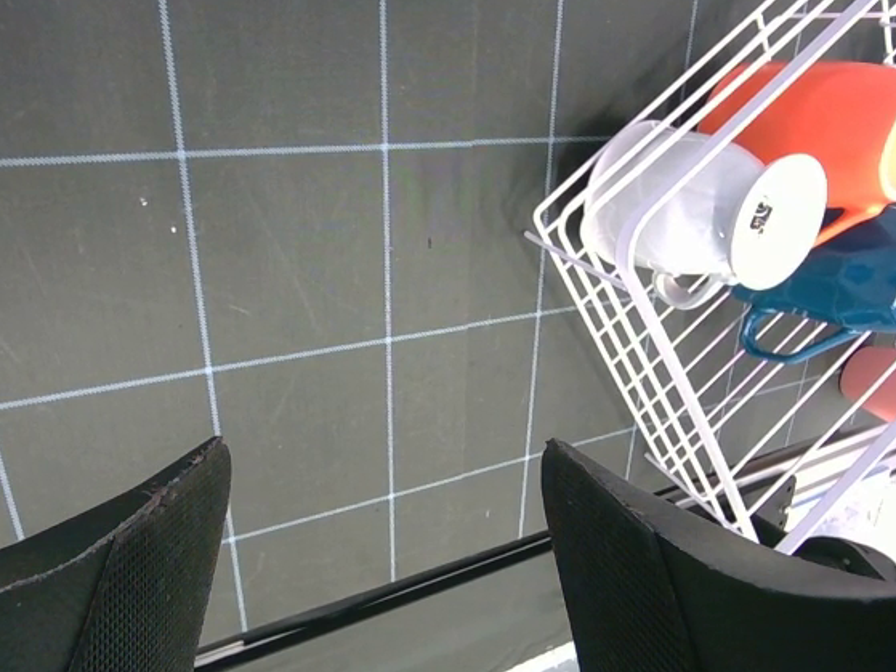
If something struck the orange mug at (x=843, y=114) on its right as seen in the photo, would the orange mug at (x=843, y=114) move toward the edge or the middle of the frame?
The middle
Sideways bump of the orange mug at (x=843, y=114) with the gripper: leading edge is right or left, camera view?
Right
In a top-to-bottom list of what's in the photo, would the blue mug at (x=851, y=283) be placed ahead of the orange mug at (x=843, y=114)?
No
